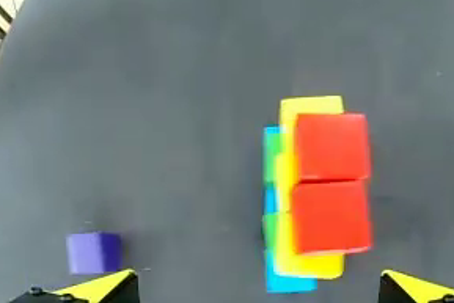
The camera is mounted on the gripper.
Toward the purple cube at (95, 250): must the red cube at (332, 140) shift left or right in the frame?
left

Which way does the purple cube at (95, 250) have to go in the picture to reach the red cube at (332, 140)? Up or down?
up

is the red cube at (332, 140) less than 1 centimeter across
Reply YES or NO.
NO.

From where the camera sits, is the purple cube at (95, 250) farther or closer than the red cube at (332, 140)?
farther

